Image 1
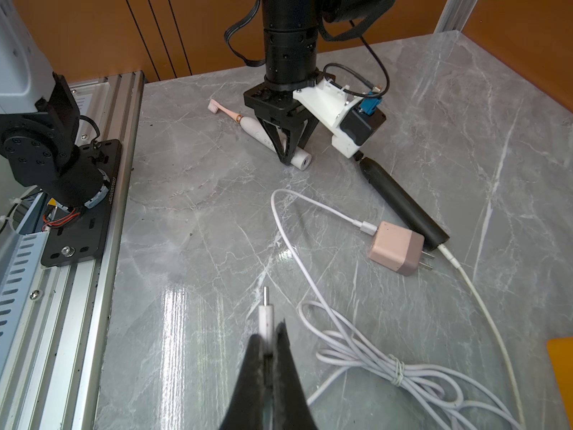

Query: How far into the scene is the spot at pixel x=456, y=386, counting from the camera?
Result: around 8.6 in
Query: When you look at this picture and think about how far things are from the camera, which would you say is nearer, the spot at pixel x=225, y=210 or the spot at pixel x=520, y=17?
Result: the spot at pixel x=225, y=210
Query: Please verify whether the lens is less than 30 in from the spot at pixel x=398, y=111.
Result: yes
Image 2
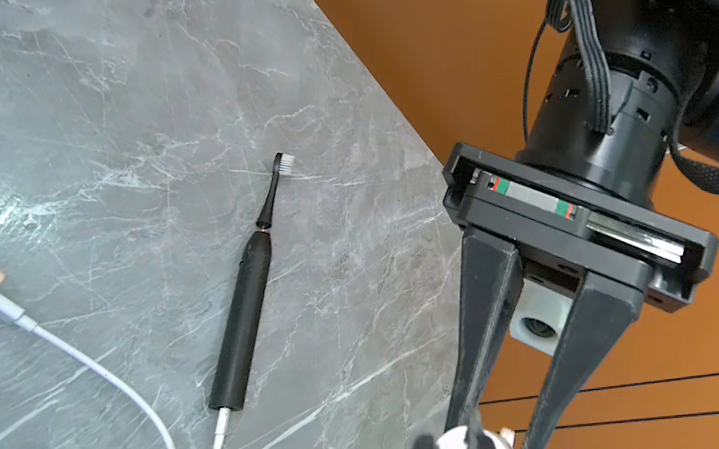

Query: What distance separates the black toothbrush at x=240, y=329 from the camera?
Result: around 17.0 in
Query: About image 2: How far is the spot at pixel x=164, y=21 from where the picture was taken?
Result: around 18.3 in
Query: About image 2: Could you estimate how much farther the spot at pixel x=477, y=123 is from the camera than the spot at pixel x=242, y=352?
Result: around 13.6 in
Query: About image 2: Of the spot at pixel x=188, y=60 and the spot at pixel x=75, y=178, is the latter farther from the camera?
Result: no
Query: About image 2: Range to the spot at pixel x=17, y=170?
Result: around 14.2 in
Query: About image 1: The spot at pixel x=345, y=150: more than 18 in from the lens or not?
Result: no
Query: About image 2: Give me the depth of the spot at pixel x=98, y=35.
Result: around 16.4 in
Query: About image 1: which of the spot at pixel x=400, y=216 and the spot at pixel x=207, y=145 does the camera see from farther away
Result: the spot at pixel x=207, y=145
